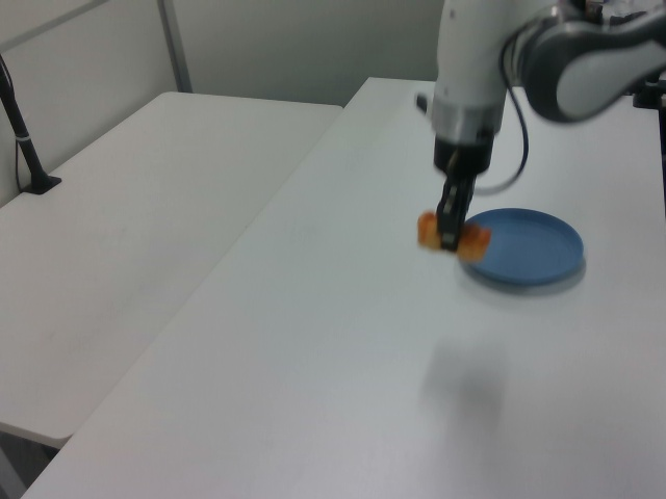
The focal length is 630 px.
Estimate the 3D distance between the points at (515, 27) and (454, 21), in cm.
7.2
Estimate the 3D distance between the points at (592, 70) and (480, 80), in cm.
13.1
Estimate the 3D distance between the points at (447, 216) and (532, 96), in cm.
20.3
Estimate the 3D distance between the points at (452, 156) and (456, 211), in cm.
7.1
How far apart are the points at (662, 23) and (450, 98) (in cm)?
23.1
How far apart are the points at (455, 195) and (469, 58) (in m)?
0.188
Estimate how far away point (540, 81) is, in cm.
66.8
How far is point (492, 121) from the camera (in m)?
0.773
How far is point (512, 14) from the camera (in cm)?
70.4
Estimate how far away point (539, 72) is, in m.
0.667
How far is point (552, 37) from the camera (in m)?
0.674
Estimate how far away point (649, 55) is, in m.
0.654
